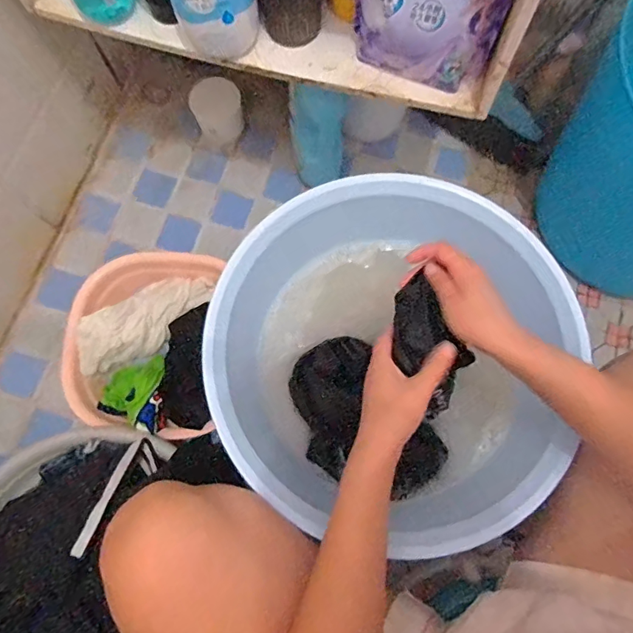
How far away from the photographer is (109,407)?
68.4 centimetres

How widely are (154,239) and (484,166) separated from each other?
25.60 inches

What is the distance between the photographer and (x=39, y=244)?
0.811 m

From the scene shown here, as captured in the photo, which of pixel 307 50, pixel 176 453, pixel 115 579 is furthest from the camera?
pixel 176 453

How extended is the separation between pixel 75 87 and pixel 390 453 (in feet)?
2.576

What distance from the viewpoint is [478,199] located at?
1.696ft

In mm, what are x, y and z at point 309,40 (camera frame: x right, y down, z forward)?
(-7, -332, 556)

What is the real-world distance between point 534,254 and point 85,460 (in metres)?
0.609

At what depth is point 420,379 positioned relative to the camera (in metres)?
0.417

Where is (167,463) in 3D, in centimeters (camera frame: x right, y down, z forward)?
(-19.2, 19.1, 61.0)

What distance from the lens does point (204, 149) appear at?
894 mm

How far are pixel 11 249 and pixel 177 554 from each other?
0.639m

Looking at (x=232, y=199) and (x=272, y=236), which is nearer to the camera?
(x=272, y=236)

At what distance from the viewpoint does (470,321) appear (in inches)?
16.30

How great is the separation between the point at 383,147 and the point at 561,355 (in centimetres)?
65.3

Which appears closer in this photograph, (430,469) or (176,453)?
(430,469)

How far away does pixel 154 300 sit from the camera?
73.1cm

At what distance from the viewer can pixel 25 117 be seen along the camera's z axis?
0.709 meters

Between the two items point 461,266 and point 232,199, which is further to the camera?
point 232,199

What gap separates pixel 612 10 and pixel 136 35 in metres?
0.729

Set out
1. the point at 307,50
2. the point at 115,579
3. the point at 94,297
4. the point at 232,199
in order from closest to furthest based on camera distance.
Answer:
the point at 115,579 < the point at 307,50 < the point at 94,297 < the point at 232,199

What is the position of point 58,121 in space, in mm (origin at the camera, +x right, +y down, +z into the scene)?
(-418, -316, 771)

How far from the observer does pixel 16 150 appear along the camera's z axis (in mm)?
708
